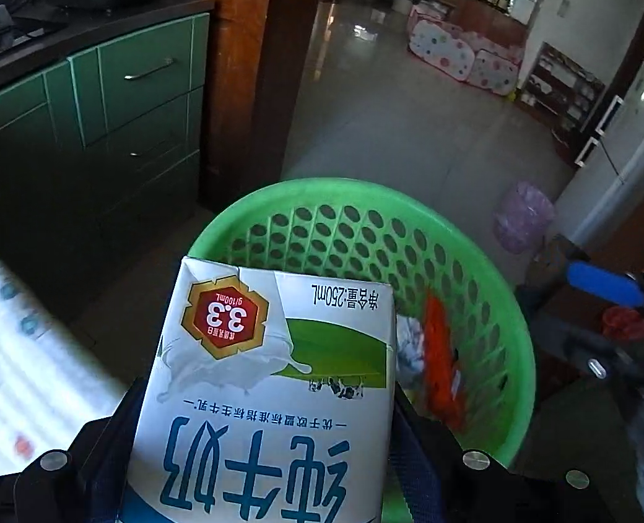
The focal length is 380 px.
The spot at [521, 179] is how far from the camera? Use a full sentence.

In camera coordinates, the spot at [521, 179] has a depth of 2.183 m.

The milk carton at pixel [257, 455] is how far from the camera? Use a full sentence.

In camera coordinates, the milk carton at pixel [257, 455] has a depth of 0.081 m.

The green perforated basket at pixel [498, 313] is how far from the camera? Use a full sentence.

In camera coordinates, the green perforated basket at pixel [498, 313] has a depth of 0.299 m.

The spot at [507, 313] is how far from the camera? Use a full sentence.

In camera coordinates, the spot at [507, 313] has a depth of 0.292 m.

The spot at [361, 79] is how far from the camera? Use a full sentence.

In camera coordinates, the spot at [361, 79] has a depth of 2.484 m.

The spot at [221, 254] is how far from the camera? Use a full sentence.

In camera coordinates, the spot at [221, 254] has a depth of 0.268 m.

